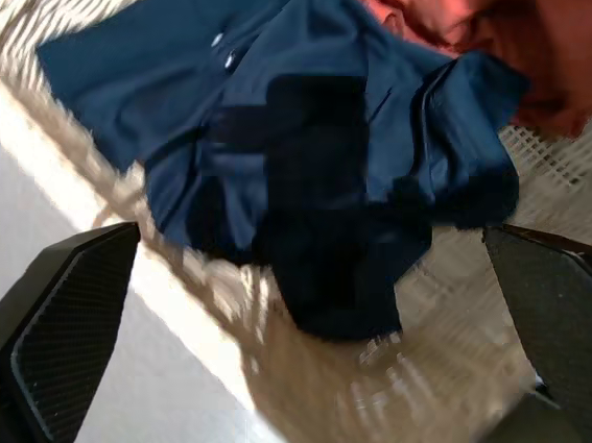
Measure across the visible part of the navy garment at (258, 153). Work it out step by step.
Actual span ≈ 17.6 cm
Endpoints: (194, 248), (360, 3)
Span in the image = √((360 - 194)² + (248 - 3)²) = 296 px
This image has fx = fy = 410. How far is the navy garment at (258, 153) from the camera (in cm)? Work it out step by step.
Distance from the camera = focal length × actual span / span in the image = 410 × 17.6 / 296 = 24.4 cm
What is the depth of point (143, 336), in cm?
30.4
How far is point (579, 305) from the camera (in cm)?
7.5
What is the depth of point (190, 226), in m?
0.25
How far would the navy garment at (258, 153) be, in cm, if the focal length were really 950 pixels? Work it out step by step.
Distance from the camera = focal length × actual span / span in the image = 950 × 17.6 / 296 = 56.5 cm
